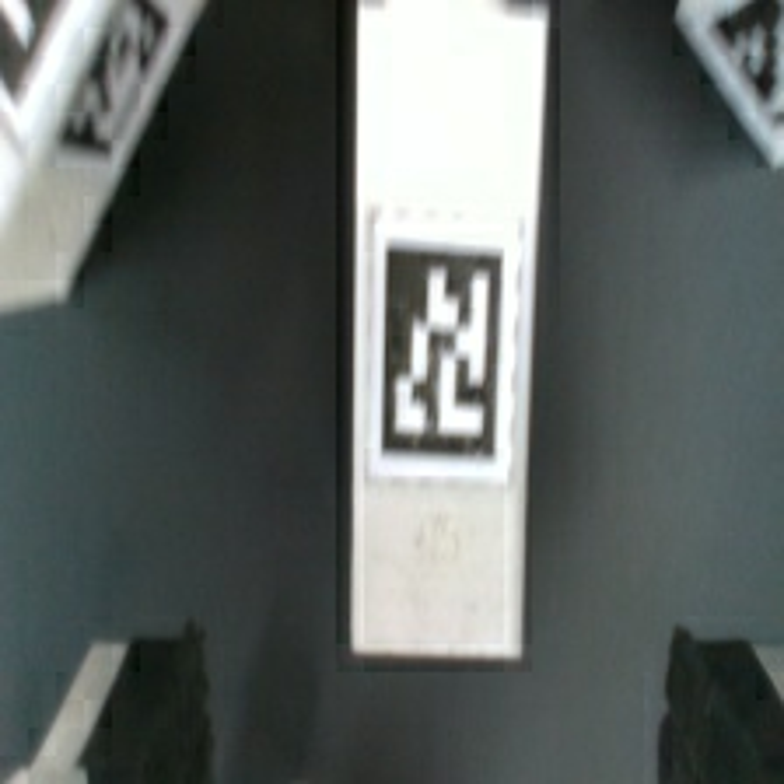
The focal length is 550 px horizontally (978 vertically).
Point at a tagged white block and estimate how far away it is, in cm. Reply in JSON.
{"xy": [449, 113], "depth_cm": 9.0}
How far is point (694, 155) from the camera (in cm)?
12.3
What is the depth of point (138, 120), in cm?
11.4
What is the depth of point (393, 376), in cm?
9.4
